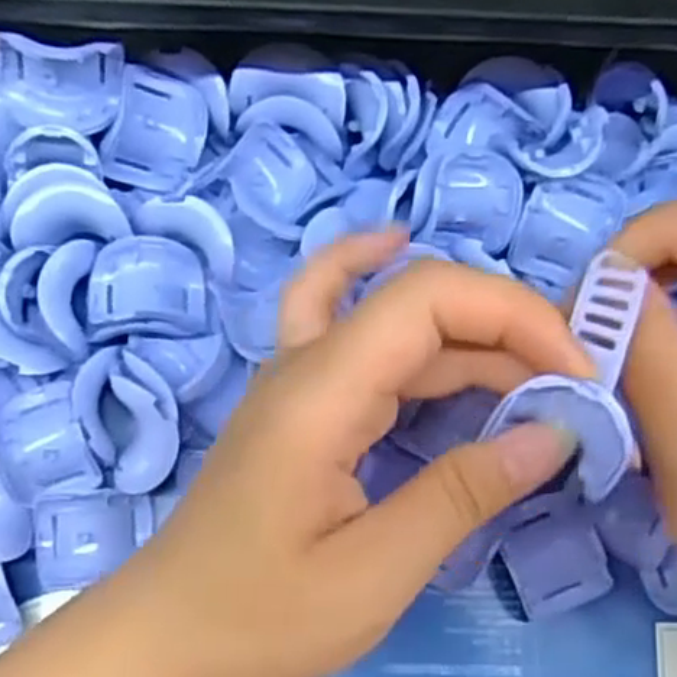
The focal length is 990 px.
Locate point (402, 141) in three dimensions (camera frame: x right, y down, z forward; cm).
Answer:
(2.1, -6.5, 33.5)

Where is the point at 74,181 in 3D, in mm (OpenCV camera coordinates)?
(-83, -49, 313)

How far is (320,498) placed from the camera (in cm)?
21.0

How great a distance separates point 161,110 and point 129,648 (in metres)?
0.179

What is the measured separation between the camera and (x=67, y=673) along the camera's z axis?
0.234 metres

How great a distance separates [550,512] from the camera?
0.326 m

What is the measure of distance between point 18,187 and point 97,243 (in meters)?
0.030

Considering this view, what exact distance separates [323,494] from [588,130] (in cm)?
17.6

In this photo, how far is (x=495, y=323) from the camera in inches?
8.12

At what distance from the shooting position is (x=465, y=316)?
20.5cm

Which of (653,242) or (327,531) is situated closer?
(327,531)

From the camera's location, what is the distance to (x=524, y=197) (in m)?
0.324

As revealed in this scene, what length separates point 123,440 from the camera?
314mm

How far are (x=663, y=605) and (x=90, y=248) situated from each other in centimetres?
21.8

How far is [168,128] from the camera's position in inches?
12.94

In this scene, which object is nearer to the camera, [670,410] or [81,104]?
[670,410]

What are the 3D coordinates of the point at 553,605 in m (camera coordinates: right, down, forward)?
(0.071, 0.088, 0.320)

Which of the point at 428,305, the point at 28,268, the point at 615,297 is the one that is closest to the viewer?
the point at 428,305

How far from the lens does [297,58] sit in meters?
0.324

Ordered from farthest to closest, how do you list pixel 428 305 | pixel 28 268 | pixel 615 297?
1. pixel 28 268
2. pixel 615 297
3. pixel 428 305

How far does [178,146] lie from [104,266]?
0.047 m

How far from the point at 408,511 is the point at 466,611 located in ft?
0.383

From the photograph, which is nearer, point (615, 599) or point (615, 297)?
point (615, 297)
